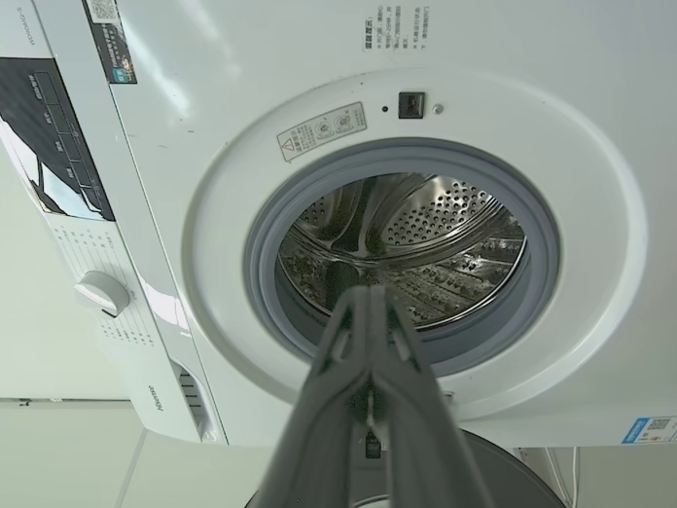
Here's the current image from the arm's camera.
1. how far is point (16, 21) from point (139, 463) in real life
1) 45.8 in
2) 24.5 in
1) 45.8 in
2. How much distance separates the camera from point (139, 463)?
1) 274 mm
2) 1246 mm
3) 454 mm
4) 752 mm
2) 1246 mm
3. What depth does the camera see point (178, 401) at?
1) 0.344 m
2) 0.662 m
2) 0.662 m
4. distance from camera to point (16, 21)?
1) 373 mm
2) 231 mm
1) 373 mm
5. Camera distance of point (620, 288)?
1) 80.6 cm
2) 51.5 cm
2) 51.5 cm
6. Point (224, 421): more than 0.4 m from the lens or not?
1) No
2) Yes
2) Yes
